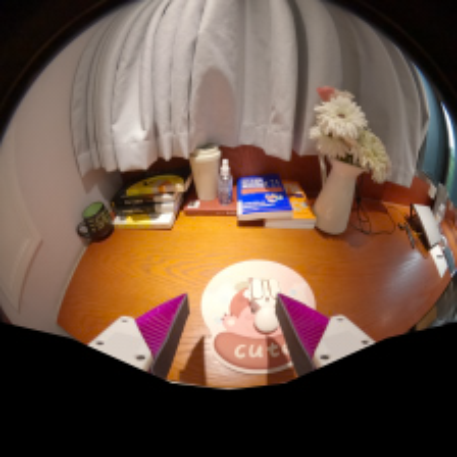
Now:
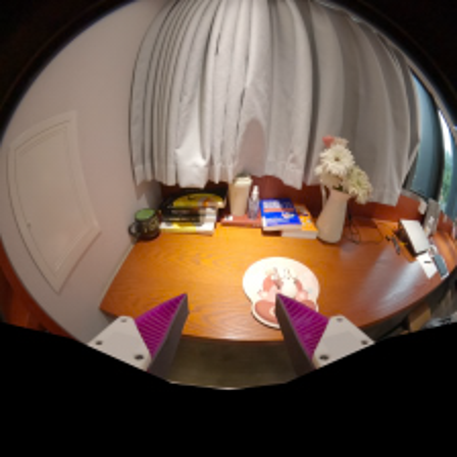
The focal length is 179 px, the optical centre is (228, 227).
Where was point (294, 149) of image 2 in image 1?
[277, 105]
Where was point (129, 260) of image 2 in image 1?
[80, 266]
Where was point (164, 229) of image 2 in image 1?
[117, 225]
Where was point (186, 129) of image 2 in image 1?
[124, 98]
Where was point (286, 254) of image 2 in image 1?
[272, 251]
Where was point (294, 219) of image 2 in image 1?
[283, 202]
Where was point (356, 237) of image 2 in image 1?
[365, 226]
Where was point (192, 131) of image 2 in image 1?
[131, 99]
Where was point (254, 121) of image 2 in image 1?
[213, 71]
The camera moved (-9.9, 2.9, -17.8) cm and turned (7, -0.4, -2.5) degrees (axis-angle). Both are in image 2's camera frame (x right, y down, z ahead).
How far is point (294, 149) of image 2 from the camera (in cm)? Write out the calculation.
In image 1: (277, 105)
Lens distortion: too large to triangulate
Estimated depth: about 53.4 cm
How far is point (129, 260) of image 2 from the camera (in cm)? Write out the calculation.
In image 1: (80, 266)
Lens distortion: too large to triangulate
Estimated depth: about 54.3 cm
